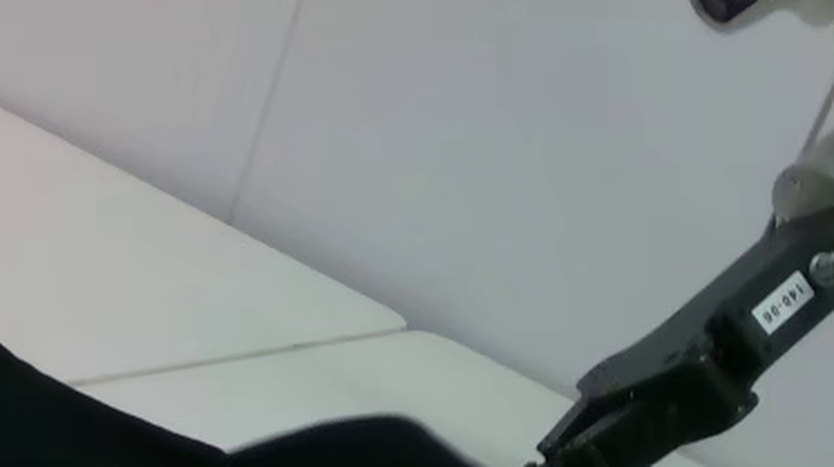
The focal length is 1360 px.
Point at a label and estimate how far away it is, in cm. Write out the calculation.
Pixel: (783, 302)
Edges: (761, 323), (808, 282)
Size in the image = √((808 - 761)² + (323 - 282)²) = 62 px
Physical size ≈ 2.3 cm
Depth = focal length · physical size / size in the image = 1360 · 2.3 / 62 = 50.5 cm
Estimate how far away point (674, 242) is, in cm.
88.5
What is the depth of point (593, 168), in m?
0.897
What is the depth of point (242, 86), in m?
0.985
